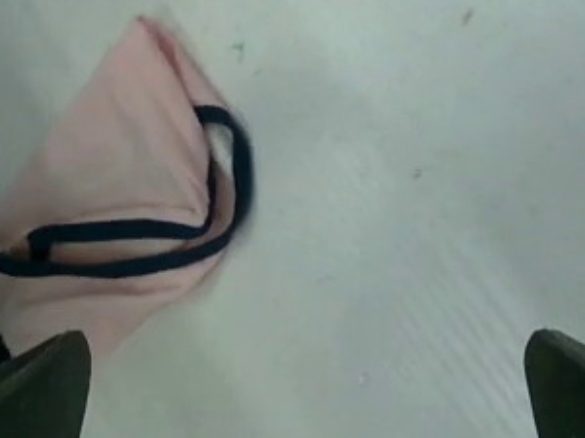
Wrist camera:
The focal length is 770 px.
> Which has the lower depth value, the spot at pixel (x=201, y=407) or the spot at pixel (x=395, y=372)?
Looks like the spot at pixel (x=395, y=372).
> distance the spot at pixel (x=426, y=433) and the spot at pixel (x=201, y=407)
9.6 cm
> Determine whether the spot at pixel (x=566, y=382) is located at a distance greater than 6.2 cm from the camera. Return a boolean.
true
